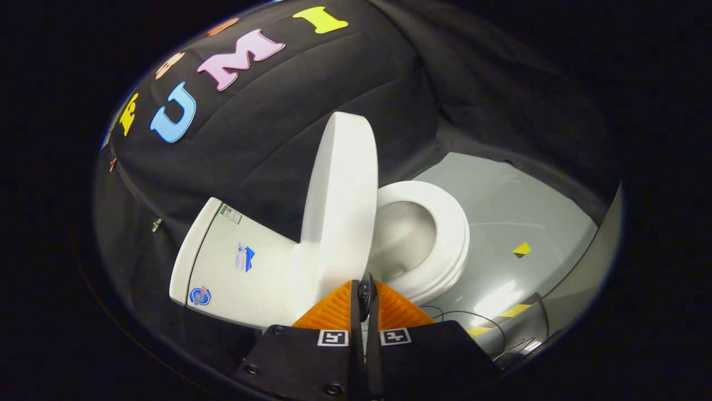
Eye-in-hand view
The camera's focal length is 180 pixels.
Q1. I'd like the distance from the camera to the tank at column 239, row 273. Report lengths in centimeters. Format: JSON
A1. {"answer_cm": 31.5}

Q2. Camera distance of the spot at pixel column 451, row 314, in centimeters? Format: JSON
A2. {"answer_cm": 48.0}

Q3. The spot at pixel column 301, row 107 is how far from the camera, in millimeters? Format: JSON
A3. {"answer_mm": 603}

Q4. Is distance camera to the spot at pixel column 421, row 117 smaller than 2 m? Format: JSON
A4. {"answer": true}

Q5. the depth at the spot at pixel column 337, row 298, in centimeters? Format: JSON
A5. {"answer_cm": 11.0}

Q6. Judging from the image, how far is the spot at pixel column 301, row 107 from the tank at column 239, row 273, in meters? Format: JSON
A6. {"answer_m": 0.695}

